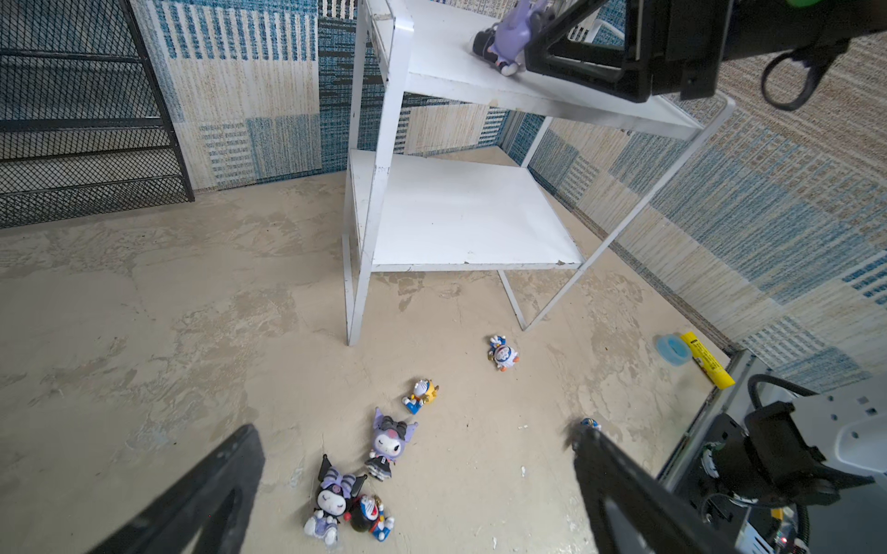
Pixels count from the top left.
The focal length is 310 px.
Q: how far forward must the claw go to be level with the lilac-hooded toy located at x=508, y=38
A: Approximately 0.192 m
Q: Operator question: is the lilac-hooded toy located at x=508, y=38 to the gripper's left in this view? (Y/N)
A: N
